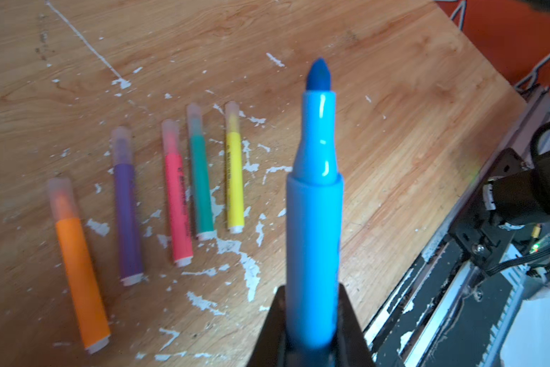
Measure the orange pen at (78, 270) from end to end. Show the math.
True span ≈ 13.5 cm
Edges: (54, 178), (99, 349)
Span in pixels = √((99 - 54)² + (349 - 178)²) = 177 px
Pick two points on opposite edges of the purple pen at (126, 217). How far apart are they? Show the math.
True span ≈ 13.5 cm
Edges: (120, 126), (132, 284)
Span in pixels = √((132 - 120)² + (284 - 126)²) = 158 px
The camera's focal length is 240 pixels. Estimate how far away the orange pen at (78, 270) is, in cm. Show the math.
Distance from the camera = focal length × true span / span in pixels = 240 × 13.5 / 177 = 18.3 cm
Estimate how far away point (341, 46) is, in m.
0.365
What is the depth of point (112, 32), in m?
0.272
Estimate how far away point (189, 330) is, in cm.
20.5
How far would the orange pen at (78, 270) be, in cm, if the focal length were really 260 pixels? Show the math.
Distance from the camera = focal length × true span / span in pixels = 260 × 13.5 / 177 = 19.8 cm
